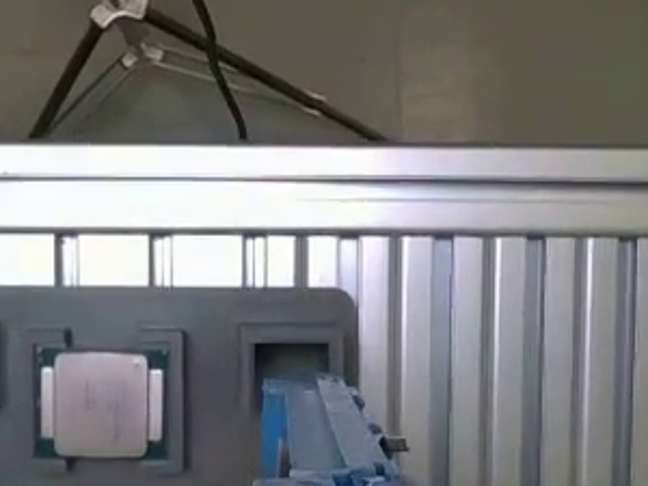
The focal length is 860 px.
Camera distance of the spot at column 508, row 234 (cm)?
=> 37.6cm
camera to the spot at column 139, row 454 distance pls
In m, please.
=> 0.332m
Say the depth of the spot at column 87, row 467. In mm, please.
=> 338mm
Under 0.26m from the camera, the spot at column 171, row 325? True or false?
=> False
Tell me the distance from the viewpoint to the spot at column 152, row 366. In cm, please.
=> 33.7cm
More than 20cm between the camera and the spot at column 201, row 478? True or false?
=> True
